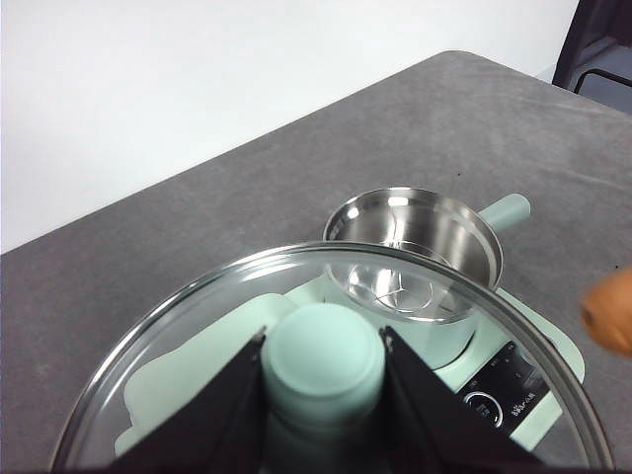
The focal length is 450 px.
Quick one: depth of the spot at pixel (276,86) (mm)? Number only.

733

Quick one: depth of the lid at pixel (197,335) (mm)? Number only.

159

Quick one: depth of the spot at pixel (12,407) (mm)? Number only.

439

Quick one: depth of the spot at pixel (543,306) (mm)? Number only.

526

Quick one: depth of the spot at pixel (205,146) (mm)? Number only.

706

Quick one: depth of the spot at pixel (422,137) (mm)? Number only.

764

